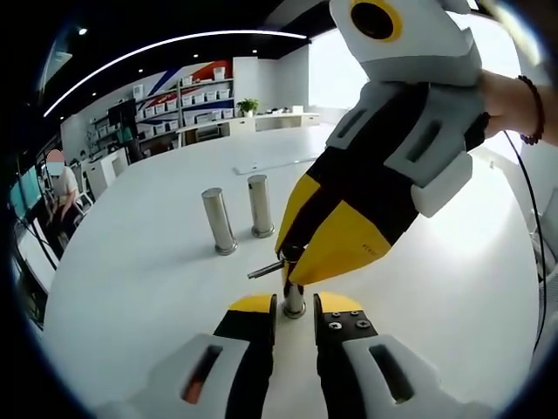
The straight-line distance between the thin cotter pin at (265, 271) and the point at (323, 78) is 429.6 centimetres.
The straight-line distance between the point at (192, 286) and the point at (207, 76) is 575.2 centimetres.
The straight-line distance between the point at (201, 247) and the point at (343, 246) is 16.8 centimetres.
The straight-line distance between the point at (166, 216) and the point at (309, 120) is 328.0 centimetres.
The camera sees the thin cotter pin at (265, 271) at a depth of 9.3 centimetres.
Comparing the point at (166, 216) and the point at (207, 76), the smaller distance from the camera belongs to the point at (166, 216).
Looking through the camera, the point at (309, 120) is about 301.8 centimetres away.
